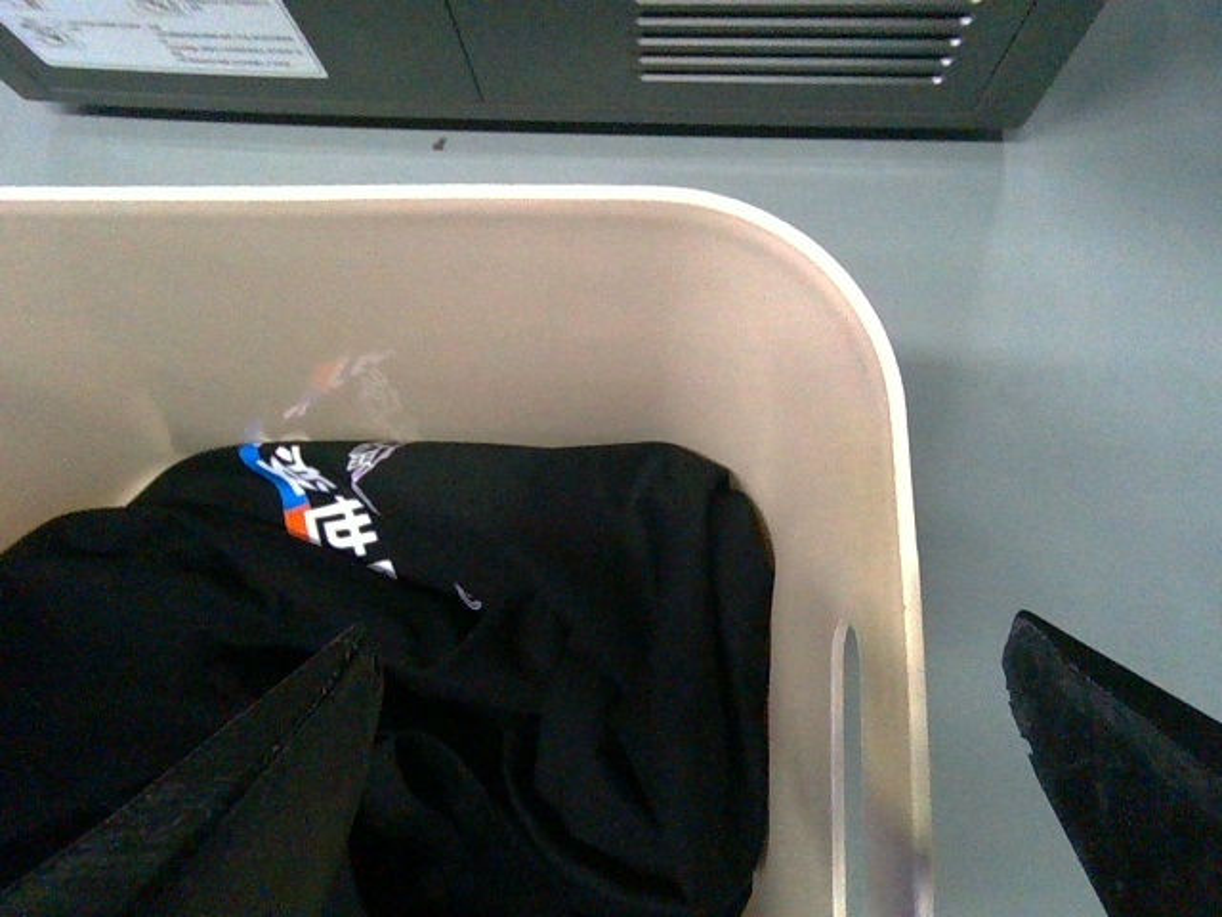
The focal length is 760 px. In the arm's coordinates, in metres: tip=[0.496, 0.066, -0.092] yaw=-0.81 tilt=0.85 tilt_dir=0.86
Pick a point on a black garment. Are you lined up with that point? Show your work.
Black garment: at (569, 621)
Spot straight below the gripper: (682, 689)
Error right in the image ≈ -0.042 m
Error up in the image ≈ 0.024 m
Image right, in the arm's axes = (cos(yaw), sin(yaw)) = (cos(-0.81), sin(-0.81)) = (0.689, -0.724)
Image up, in the arm's axes = (-sin(yaw), cos(yaw)) = (0.724, 0.689)
Move = error right × image right + error up × image up = -0.042 × (0.689, -0.724) + 0.024 × (0.724, 0.689) = (-0.012, 0.047) m
Target = tip + move = (0.496, 0.066) + (-0.012, 0.047) = (0.484, 0.113) m
Length of the move = √((-0.012)² + 0.047²) = 0.049 m
Lined up (within 0.02 m)? 0.049 ≥ 0.02, so no
